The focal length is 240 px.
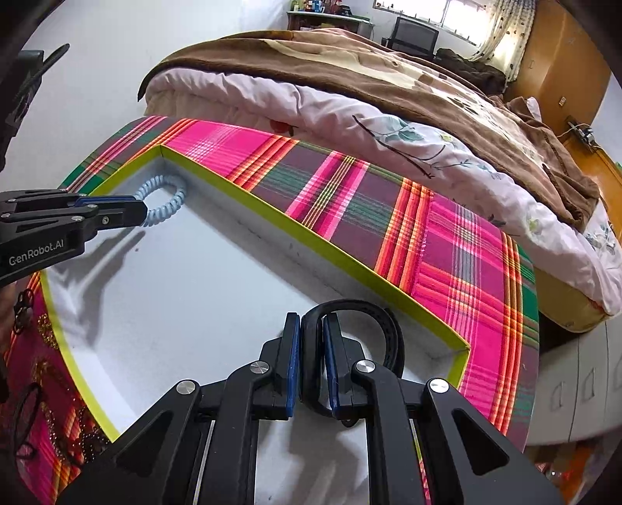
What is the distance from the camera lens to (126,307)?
0.123m

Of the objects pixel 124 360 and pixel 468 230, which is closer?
pixel 124 360

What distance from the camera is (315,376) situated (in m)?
0.098

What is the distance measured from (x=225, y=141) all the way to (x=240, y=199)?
0.124 metres

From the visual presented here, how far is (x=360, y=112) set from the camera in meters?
0.401

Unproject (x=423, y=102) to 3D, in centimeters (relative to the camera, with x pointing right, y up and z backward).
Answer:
(32.2, 44.5, -50.7)

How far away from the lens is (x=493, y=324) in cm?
14.6

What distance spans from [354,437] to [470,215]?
0.744 ft

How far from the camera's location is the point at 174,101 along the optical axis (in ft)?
1.593

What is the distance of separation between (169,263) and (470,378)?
0.224m

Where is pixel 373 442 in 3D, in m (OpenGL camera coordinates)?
(0.016, -0.045, -0.045)

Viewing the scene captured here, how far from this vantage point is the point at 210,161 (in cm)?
20.3

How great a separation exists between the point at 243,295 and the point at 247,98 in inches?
19.69

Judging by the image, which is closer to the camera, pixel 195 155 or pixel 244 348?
pixel 244 348

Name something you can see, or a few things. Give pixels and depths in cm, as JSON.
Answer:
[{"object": "plaid cloth", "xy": [350, 202], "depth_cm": 19.0}]

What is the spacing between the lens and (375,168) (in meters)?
0.217

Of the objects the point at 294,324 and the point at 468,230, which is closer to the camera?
the point at 294,324

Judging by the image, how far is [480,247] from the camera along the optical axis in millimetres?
185
